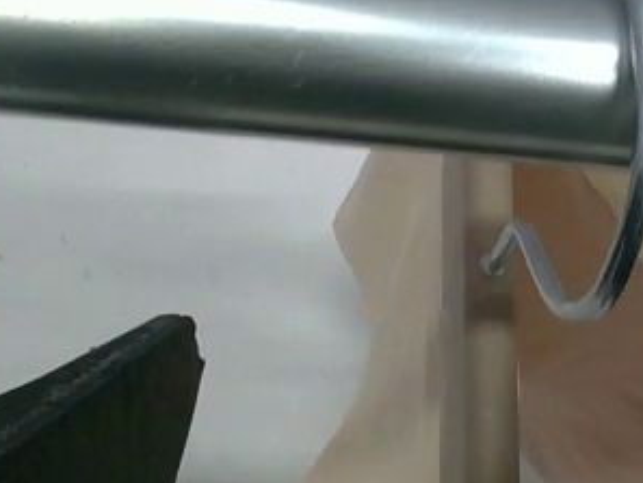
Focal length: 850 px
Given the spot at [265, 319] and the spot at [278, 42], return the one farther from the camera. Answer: the spot at [265, 319]
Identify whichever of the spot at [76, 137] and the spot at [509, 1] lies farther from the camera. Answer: the spot at [76, 137]
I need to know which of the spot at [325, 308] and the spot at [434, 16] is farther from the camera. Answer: the spot at [325, 308]
